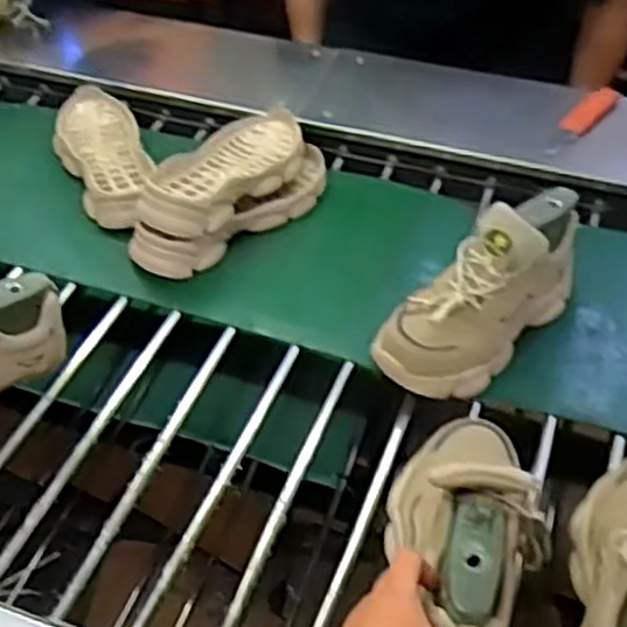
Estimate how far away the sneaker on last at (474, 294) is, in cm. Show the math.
Endpoints: (576, 194), (402, 389)
True size ≈ 27.7 cm
Size in pixels = √((576 - 402)² + (389 - 194)²) = 261 px
Focal length ≈ 830 px
Depth = focal length × true size / size in pixels = 830 × 27.7 / 261 = 88.1 cm
